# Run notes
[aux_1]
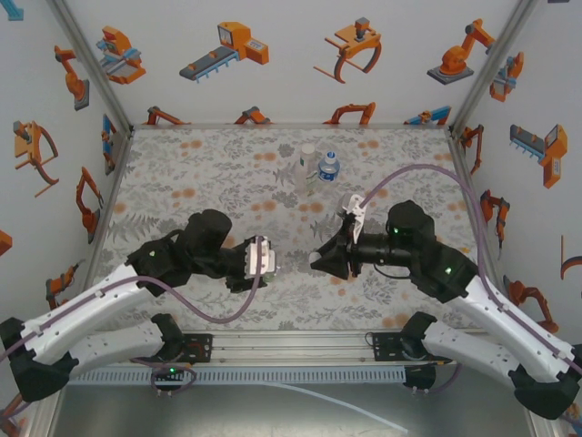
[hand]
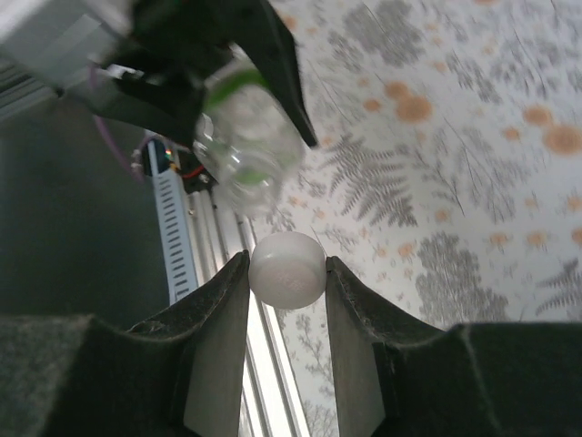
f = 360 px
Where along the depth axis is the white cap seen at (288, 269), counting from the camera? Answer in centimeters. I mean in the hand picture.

Around 13.7 centimetres.

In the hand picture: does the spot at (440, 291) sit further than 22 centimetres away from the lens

Yes.

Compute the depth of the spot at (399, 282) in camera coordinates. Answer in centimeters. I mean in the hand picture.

Around 39.3 centimetres.

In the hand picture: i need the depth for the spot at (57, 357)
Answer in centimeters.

Around 3.2 centimetres.

